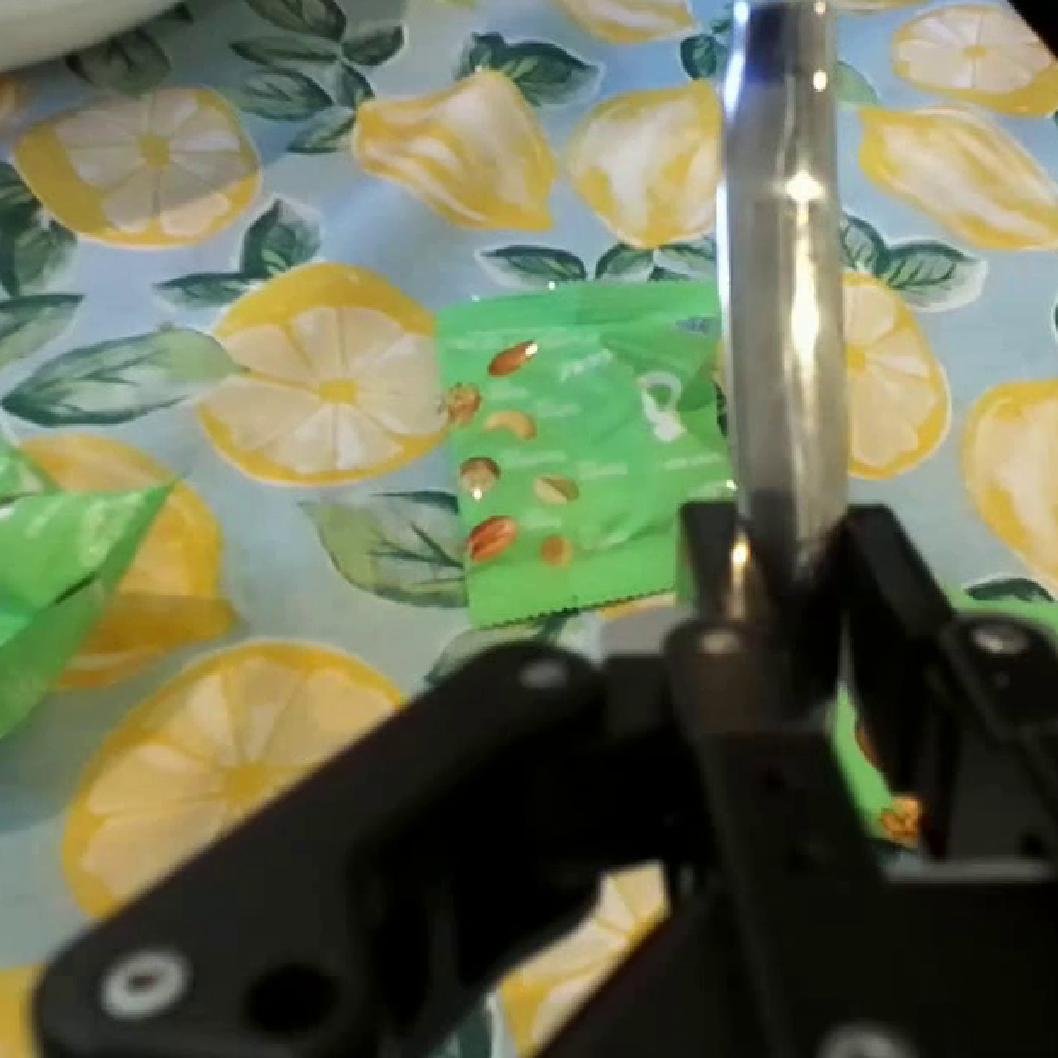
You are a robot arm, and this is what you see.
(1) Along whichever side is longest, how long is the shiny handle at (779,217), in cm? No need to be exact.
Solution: Around 8 cm long.
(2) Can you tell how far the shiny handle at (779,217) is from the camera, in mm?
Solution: The depth is 158 mm.
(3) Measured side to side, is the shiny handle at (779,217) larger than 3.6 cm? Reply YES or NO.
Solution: NO
